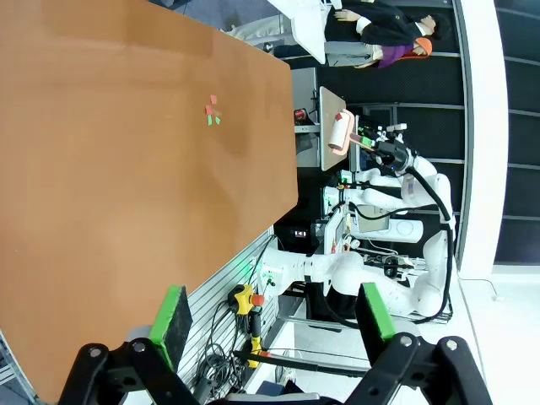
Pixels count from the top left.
Need the camera-distance difference: the spot at column 351, row 219 minus the spot at column 245, row 120.
2.59 meters
please estimate depth for the spot at column 484, row 166
2.97 meters
Does the spot at column 510, row 276 lie farther from the camera than the spot at column 477, row 67? Yes or no?
Yes
Find the depth of the spot at column 418, row 64.
3.01 meters
Is the spot at column 102, row 109 more distant from the camera than 0.24 meters? Yes or no?
Yes
Give me the direct distance from the spot at column 510, row 276 to the spot at column 477, row 67.
2.73 meters
